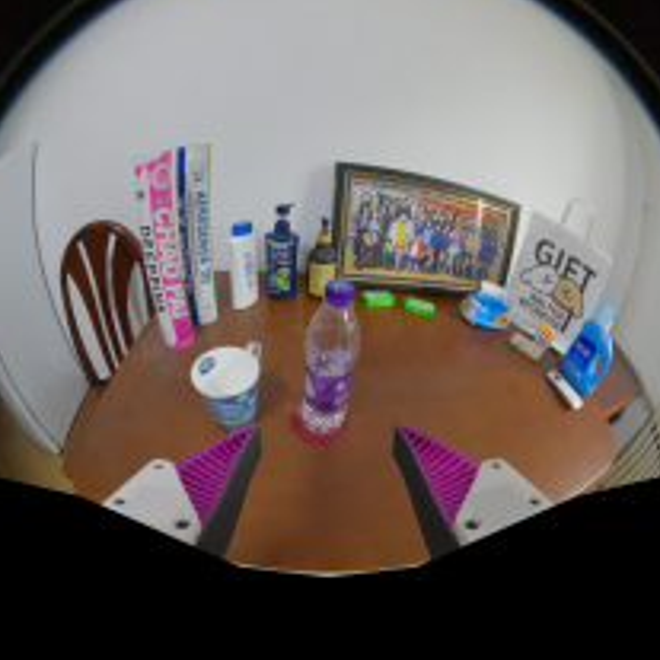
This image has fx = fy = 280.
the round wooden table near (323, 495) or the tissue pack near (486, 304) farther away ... tissue pack
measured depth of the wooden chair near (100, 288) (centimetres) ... 62.9
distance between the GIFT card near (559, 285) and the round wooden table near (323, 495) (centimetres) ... 78.5
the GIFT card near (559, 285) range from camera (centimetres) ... 57.5
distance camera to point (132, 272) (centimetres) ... 65.9
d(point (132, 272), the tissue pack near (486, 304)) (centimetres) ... 101.7
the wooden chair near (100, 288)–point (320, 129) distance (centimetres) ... 79.9
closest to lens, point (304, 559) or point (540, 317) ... point (304, 559)
